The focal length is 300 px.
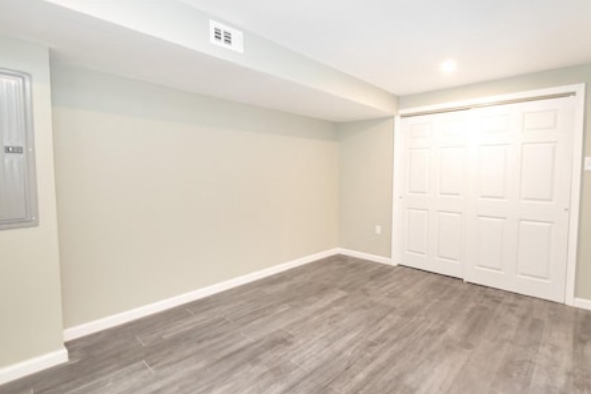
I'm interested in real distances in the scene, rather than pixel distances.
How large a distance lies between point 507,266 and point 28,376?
164 inches

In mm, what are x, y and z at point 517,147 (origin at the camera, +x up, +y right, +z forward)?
(539, 2403, 2919)

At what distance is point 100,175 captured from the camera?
103 inches

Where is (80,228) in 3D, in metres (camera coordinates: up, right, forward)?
(-0.24, -1.67, 2.54)

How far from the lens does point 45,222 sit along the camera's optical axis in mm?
2146

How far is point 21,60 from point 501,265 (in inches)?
176

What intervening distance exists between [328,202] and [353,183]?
50 centimetres

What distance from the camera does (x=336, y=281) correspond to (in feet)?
11.8

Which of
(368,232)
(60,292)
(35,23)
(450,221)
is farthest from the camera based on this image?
(368,232)

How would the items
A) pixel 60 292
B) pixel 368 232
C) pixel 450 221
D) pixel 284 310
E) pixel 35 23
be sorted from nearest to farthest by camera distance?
1. pixel 35 23
2. pixel 60 292
3. pixel 284 310
4. pixel 450 221
5. pixel 368 232

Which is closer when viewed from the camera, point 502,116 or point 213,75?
point 213,75

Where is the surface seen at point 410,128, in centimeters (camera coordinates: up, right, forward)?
(94, 160, 383)

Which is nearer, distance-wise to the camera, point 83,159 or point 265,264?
point 83,159

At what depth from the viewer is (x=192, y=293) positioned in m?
3.17

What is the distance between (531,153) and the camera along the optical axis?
283 cm

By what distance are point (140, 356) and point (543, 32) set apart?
12.5 feet

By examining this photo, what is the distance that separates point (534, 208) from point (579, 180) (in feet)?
1.51

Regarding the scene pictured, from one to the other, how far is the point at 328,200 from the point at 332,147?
832 mm

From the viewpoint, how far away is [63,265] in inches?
97.6

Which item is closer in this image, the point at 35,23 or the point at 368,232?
the point at 35,23

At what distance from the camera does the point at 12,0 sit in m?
1.53

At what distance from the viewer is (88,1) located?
1627mm

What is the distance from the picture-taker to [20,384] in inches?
80.9
